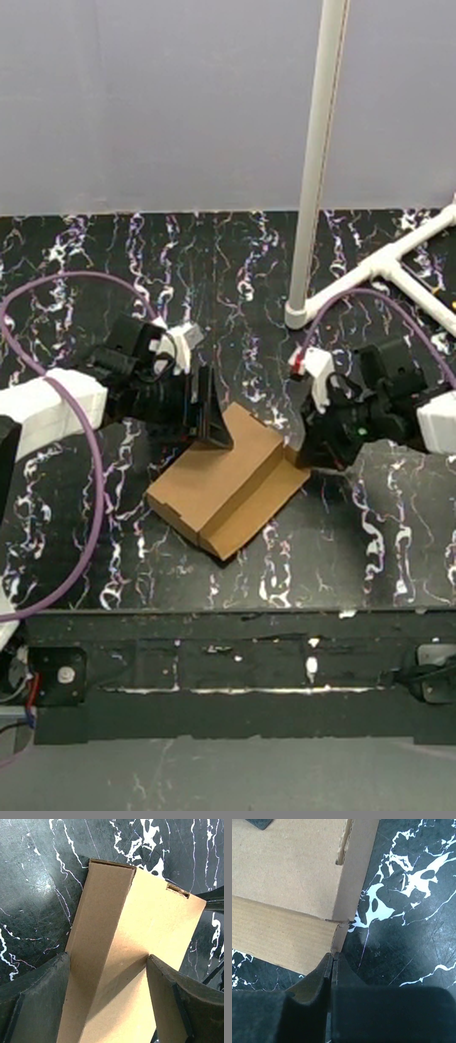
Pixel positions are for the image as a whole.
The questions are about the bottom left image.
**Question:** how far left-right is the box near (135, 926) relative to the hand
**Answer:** right 1.8 cm

